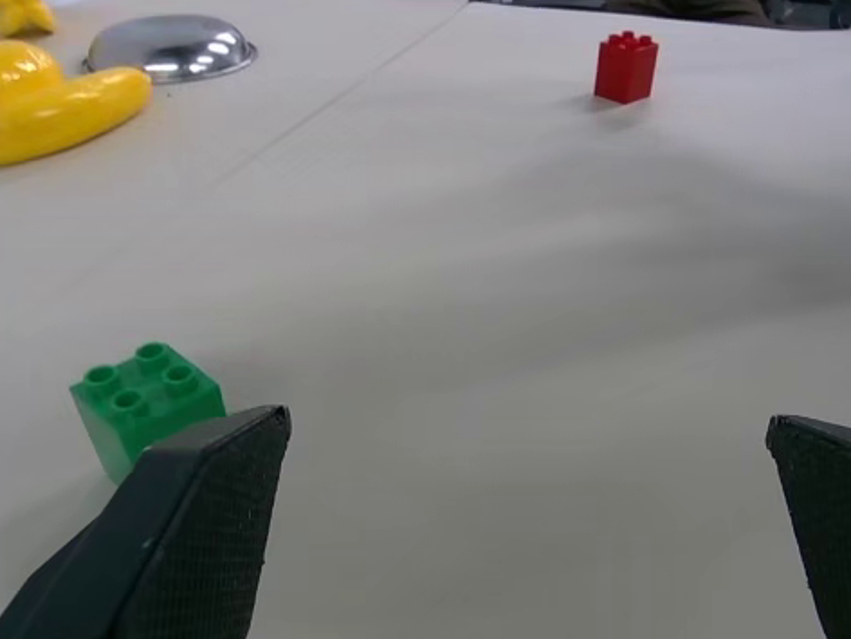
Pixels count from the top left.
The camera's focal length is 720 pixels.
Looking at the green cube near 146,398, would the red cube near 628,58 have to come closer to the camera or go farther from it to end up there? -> Closer
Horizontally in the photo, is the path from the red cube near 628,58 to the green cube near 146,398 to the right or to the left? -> Left
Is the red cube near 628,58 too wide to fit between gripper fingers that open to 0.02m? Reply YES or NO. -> YES
